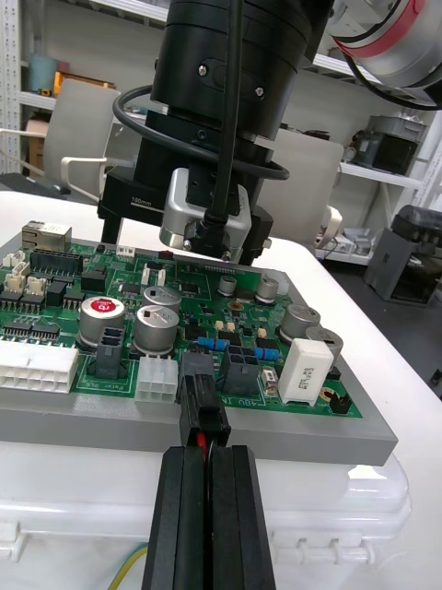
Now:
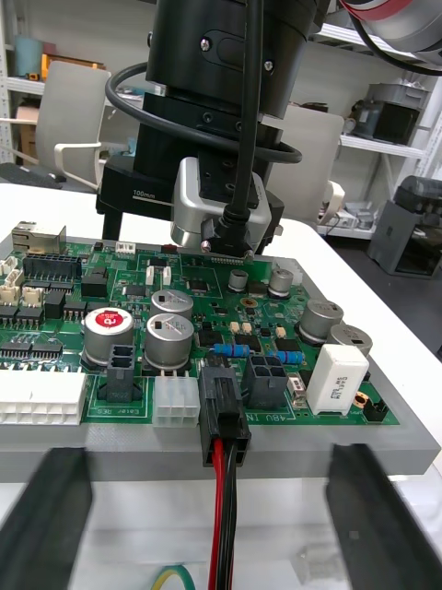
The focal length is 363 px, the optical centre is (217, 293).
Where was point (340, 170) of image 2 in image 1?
[339, 196]
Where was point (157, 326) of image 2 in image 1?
[146, 315]
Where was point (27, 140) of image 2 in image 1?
[35, 152]
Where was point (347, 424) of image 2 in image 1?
[313, 413]
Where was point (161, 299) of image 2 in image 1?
[152, 293]
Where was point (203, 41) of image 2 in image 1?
[201, 67]
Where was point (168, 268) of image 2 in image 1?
[162, 271]
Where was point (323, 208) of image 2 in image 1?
[321, 232]
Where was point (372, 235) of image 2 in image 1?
[369, 261]
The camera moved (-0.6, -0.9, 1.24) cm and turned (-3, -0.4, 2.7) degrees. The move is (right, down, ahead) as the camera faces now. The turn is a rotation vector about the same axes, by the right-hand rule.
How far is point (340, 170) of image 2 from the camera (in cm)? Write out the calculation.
Same point in image 1: (339, 196)
Lens distortion: small
Without the rotation = (339, 196) rotated by (3, 0.4, -2.7) degrees = (339, 169)
Parallax in x = 339 − 340 = -1 px, too small to triangulate
Estimated depth ≈ 296.2 cm
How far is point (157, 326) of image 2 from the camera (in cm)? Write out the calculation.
Same point in image 1: (146, 315)
Lens distortion: small
Without the rotation = (146, 315) rotated by (3, 0.4, -2.7) degrees = (149, 299)
Parallax in y = 299 − 326 = -27 px
Pixels from centre = 299 − 293 = 6 px
Depth = (focal length × move down − pixels from centre × move ahead) ÷ parallax = (363 × (-0.9) − 6 × 1.24) ÷ (-27) = (-326.7 − 7.44) ÷ (-27) = -334.14 ÷ (-27) = 12.4 cm
